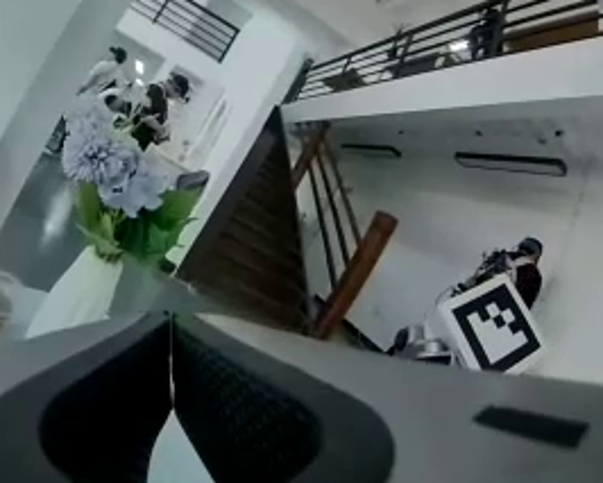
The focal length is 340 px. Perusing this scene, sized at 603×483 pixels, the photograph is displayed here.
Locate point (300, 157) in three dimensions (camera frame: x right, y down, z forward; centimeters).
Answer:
(1.5, -112.7, 471.9)

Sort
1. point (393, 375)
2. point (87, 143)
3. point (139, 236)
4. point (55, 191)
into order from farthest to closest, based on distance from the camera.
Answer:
point (55, 191) > point (139, 236) > point (87, 143) > point (393, 375)

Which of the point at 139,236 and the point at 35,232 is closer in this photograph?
the point at 139,236

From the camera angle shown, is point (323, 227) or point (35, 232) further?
point (323, 227)

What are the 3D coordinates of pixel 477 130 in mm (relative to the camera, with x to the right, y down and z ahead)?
(1894, -1050, 3581)

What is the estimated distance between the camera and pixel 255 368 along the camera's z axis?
0.085 metres

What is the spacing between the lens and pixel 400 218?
14.242ft

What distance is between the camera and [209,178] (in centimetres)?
248.5

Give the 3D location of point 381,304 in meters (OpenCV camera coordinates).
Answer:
(0.906, 0.715, 4.154)

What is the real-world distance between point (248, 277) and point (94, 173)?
111.04 inches

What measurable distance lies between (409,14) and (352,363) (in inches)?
251.20

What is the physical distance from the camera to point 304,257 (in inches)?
150.49

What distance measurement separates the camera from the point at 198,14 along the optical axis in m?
4.722

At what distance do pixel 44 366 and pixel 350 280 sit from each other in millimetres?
3080

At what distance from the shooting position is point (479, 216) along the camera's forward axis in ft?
11.880

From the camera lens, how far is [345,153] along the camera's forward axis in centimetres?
530.3

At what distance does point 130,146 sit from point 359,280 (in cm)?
294.7

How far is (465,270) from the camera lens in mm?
3579

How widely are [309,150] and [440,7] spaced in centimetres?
299.3

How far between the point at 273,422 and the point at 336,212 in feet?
12.147

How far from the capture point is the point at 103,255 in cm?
32.7

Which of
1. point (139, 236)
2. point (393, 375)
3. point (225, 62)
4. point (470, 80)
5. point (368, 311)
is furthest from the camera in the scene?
point (225, 62)

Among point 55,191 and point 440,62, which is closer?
point 55,191
